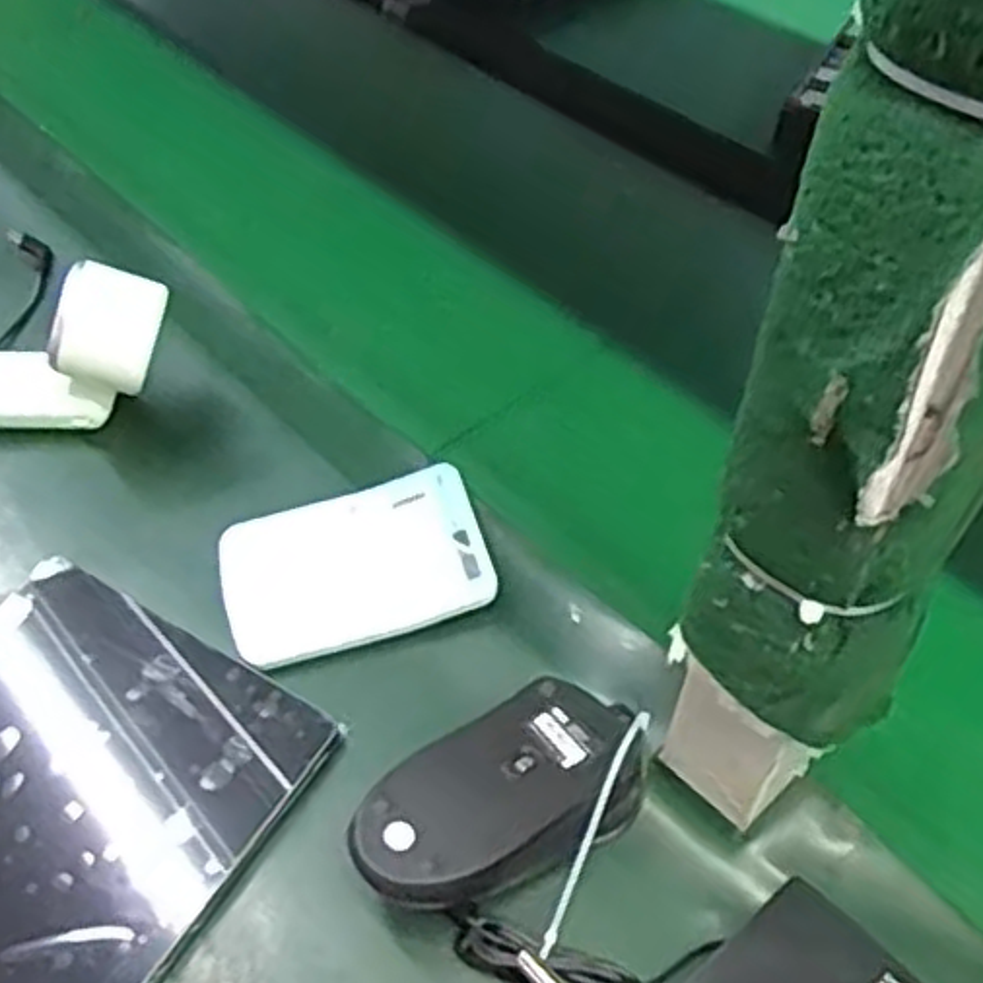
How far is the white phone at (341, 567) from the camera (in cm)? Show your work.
Opposite edges: (224, 611), (483, 533)
Actual size across the line of sight: about 12.1 cm
Size in pixels = sqrt((483 - 224)^2 + (611 - 533)^2) = 270 px
Focal length: about 1110 px
Distance = focal length * actual size / size in pixels = 1110 * 12.1 / 270 = 49.7 cm
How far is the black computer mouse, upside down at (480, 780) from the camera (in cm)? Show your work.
Opposite edges: (361, 875), (633, 714)
Actual size across the line of sight: about 11.8 cm
Size in pixels = sqrt((633 - 361)^2 + (875 - 714)^2) = 316 px
Distance = focal length * actual size / size in pixels = 1110 * 11.8 / 316 = 41.4 cm
